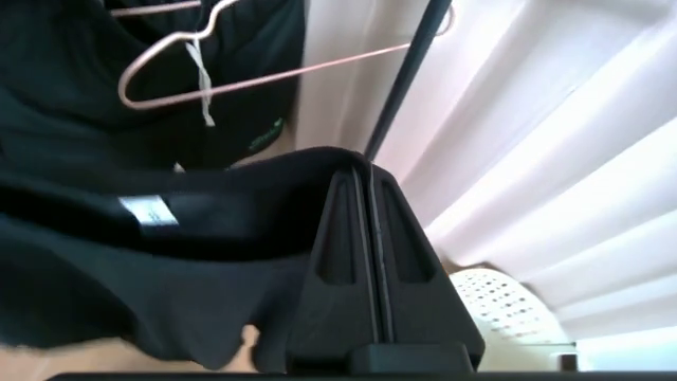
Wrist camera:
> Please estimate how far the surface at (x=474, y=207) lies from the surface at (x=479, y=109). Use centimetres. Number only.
33
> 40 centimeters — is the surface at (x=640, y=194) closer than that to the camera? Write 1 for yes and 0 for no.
0
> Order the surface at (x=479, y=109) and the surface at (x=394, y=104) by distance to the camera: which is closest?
surface at (x=394, y=104)
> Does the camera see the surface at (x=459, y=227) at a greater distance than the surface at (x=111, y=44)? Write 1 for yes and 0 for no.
1
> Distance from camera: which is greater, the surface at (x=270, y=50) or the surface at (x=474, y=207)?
surface at (x=474, y=207)
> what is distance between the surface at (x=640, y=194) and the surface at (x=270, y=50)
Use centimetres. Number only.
73
